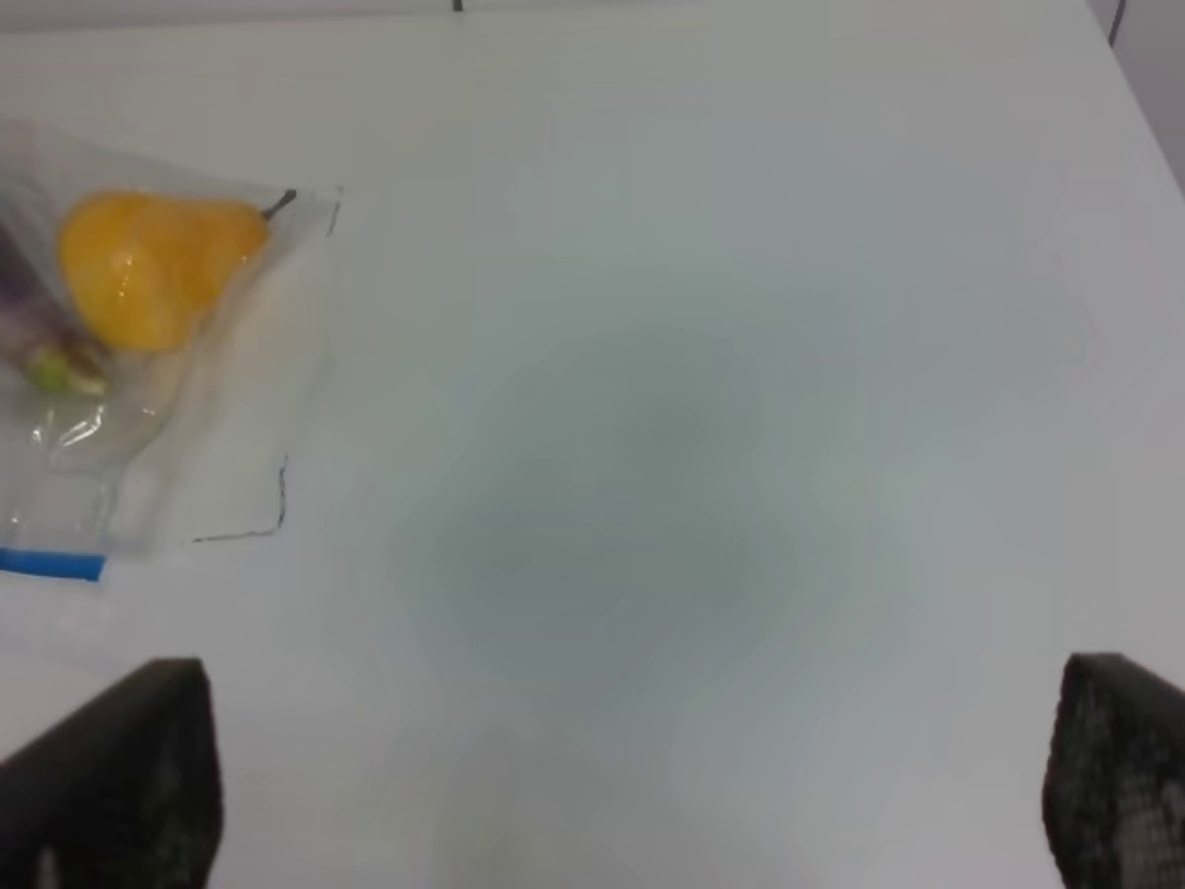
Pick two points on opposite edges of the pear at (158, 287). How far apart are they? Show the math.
Actual size ≈ 7.2 cm
Edge pixels: (153, 352), (166, 197)
Apparent size = √((166 − 153)² + (352 − 197)²) = 156 px
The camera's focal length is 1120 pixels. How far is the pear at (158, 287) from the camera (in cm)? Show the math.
Depth = focal length × actual size / apparent size = 1120 × 7.2 / 156 = 51.7 cm
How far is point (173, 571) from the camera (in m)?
0.45
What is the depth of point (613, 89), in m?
0.65
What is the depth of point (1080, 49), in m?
0.67
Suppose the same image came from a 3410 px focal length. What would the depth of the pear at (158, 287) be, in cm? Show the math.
Depth = focal length × actual size / apparent size = 3410 × 7.2 / 156 = 157.4 cm
